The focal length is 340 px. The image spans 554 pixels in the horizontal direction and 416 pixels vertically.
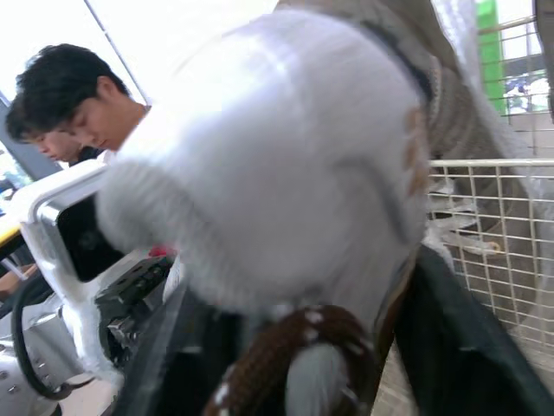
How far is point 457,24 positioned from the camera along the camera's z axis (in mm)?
194

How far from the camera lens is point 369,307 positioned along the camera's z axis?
0.210ft

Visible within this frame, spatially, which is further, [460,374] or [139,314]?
[139,314]

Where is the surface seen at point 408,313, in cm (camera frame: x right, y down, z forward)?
(2.8, 2.1, 7.0)

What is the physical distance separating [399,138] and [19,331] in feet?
0.766

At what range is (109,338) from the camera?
154mm

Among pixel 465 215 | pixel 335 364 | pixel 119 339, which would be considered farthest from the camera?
pixel 465 215

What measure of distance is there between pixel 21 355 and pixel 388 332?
21.9 centimetres

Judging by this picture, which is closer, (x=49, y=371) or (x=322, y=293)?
(x=322, y=293)

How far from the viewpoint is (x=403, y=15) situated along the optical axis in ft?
0.582

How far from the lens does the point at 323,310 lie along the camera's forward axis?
5.6 cm

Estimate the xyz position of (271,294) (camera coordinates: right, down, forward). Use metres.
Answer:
(-0.001, 0.015, 0.060)

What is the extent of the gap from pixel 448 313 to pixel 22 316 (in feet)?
0.772

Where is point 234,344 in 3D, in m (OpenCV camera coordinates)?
(-0.007, 0.024, 0.060)

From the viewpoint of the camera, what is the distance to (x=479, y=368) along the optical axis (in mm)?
57

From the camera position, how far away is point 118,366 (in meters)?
0.155

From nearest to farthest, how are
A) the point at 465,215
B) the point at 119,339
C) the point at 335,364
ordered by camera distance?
the point at 335,364 → the point at 119,339 → the point at 465,215

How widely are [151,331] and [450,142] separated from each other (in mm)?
186

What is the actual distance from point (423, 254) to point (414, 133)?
27mm

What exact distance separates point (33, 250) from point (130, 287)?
43mm

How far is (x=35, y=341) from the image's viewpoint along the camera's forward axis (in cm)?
19.9

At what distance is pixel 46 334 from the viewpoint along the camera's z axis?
199 mm

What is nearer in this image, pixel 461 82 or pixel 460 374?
pixel 460 374
